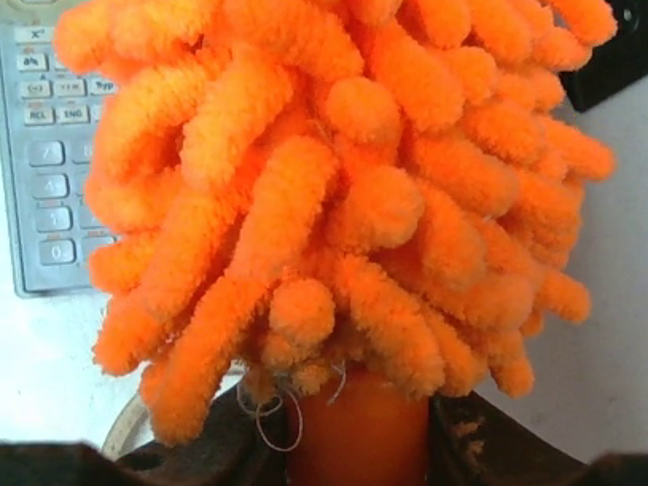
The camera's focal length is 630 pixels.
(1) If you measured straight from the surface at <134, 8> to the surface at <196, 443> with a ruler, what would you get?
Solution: 55 mm.
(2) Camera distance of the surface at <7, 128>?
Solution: 210 mm.
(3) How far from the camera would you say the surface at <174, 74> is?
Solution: 82 mm.
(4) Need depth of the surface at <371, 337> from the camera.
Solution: 87 mm.
